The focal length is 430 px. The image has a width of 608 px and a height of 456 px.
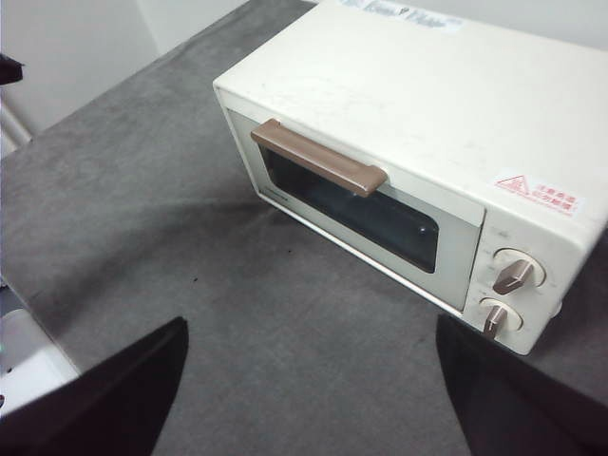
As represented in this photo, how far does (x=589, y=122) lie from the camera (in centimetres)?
32.1

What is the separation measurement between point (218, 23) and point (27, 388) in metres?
0.824

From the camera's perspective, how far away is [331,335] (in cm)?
46.8

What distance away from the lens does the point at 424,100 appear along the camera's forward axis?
14.49 inches

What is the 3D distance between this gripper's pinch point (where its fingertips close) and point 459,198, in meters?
0.218

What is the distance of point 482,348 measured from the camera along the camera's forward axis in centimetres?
9.9

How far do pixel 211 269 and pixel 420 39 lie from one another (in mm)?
360

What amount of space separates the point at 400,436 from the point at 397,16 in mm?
423

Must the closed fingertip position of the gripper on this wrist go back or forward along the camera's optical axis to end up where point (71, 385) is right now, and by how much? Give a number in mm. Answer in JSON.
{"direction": "back", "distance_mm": 38}

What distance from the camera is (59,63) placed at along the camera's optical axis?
114.7 cm

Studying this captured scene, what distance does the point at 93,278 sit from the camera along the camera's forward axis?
572mm

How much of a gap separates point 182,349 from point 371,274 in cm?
40.3

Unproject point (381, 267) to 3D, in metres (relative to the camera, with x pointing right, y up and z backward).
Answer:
(0.079, -0.047, -0.485)

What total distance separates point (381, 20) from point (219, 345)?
1.304ft

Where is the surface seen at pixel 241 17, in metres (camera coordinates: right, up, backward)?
(-0.160, 0.478, -0.983)

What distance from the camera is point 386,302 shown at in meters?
0.482

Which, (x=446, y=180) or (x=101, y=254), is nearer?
(x=446, y=180)

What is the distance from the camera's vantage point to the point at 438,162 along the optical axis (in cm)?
32.1

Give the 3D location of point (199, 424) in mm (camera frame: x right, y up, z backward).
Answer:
(-112, -199, -433)

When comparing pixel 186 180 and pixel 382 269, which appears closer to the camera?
pixel 382 269

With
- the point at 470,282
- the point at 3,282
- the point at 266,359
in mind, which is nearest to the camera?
the point at 470,282

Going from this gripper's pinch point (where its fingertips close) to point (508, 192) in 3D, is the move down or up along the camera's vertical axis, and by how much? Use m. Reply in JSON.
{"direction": "up", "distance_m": 0.053}

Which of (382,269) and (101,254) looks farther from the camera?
(101,254)

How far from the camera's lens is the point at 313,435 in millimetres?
409

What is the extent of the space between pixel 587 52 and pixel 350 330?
34.4 centimetres

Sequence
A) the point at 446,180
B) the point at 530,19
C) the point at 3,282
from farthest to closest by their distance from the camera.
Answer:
the point at 530,19, the point at 3,282, the point at 446,180

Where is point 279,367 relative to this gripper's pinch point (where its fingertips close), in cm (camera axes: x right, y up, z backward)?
(-3.5, -12.0, -33.3)
